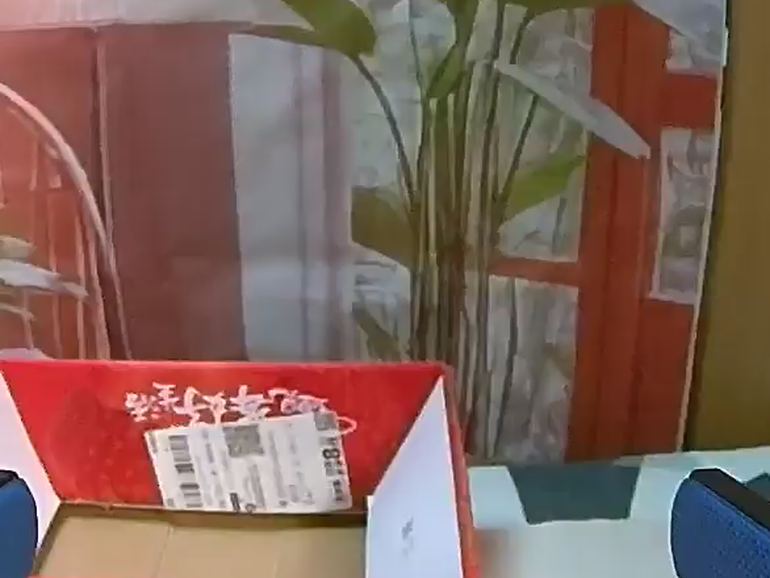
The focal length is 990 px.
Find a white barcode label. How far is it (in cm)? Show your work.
Location: (250, 466)
Edges: (155, 477), (345, 459)
Apparent span = √((345 - 155)² + (477 - 459)²) = 191 px
True span ≈ 13.4 cm
Depth = focal length · true span / apparent span = 990 · 13.4 / 191 = 69.5 cm
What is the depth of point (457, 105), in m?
0.771
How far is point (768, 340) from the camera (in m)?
0.802
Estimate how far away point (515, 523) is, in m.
0.678
